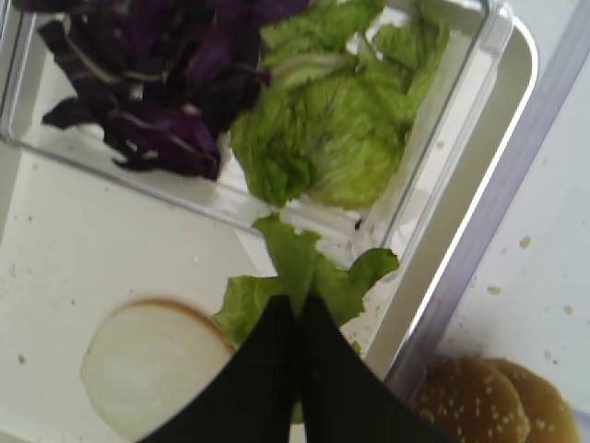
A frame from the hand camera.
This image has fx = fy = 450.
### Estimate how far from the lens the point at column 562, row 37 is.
roughly 226 mm

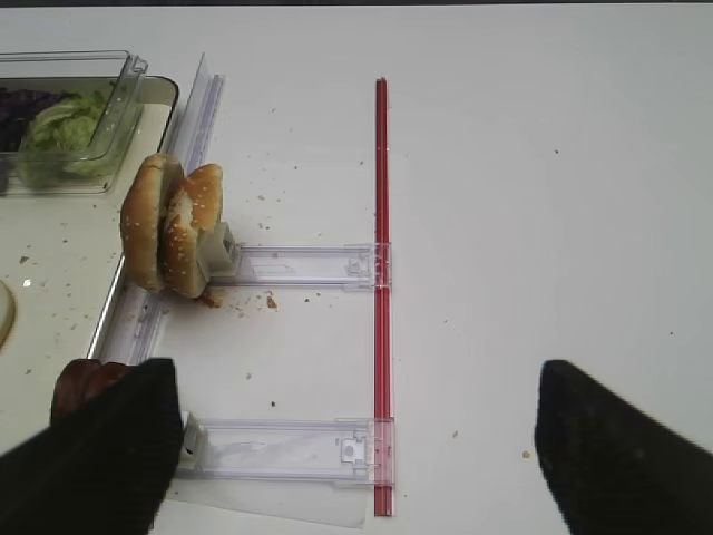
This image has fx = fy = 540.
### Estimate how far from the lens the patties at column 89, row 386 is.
roughly 282 mm

